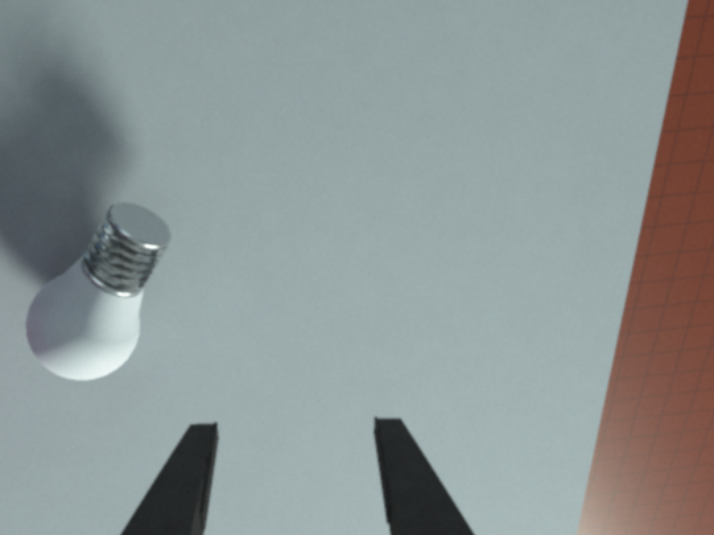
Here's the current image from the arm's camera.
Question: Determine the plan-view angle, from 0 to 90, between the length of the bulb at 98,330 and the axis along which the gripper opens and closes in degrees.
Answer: around 57 degrees

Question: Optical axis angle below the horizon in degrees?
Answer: around 55 degrees

